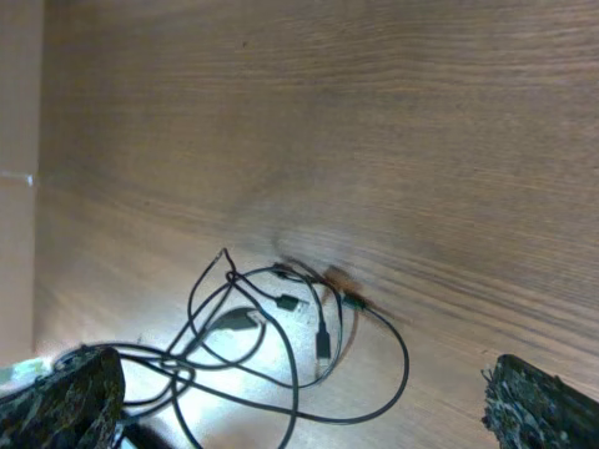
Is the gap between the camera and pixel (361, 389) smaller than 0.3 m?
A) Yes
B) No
B) No
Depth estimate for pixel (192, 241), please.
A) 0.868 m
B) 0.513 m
B) 0.513 m
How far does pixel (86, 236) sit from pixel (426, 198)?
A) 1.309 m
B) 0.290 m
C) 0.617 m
C) 0.617 m
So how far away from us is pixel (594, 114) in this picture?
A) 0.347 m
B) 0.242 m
B) 0.242 m
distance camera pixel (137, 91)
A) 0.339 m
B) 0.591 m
B) 0.591 m
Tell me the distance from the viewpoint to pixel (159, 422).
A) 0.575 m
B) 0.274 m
A) 0.575 m
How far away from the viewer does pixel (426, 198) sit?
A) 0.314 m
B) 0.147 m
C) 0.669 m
A) 0.314 m
